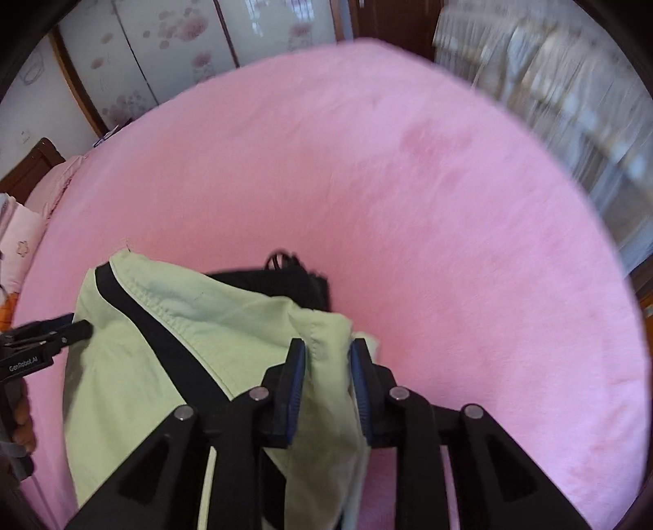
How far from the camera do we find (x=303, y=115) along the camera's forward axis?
333mm

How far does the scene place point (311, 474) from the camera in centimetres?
9.1

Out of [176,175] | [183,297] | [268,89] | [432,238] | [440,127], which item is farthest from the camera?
[268,89]

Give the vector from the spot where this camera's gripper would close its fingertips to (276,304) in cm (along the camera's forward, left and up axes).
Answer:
(0.6, 2.9, 2.3)

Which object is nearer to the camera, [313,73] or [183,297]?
[183,297]

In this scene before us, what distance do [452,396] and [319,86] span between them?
0.563m

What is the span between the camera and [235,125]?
0.373 metres

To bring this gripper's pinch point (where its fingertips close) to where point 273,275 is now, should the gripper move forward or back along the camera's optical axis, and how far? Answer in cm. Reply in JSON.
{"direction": "forward", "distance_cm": 2.8}

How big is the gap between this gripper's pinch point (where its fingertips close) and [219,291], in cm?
6.9

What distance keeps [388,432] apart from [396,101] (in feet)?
1.408

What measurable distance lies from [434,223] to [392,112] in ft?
0.732

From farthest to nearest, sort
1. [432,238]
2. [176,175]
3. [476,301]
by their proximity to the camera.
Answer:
[176,175]
[432,238]
[476,301]

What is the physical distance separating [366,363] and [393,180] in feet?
0.619

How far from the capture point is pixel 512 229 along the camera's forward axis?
176mm

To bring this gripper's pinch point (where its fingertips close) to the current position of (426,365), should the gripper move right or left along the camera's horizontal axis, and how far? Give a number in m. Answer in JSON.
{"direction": "right", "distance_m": 0.061}

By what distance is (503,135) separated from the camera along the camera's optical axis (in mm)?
240

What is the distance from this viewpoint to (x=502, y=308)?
5.82 inches

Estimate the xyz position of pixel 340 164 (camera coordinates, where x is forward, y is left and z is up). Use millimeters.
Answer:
(249, -14, 124)

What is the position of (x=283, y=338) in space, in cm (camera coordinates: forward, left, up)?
(13.5, 2.5, -3.3)

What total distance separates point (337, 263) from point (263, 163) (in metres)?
0.180

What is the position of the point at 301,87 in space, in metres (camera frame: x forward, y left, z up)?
(0.431, 0.058, 0.427)

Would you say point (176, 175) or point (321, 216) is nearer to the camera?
point (321, 216)

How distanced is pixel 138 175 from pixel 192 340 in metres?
0.479

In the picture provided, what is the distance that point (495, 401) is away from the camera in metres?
0.120

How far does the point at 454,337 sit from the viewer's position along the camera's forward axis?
14.6 cm

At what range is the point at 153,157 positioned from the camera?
407 mm
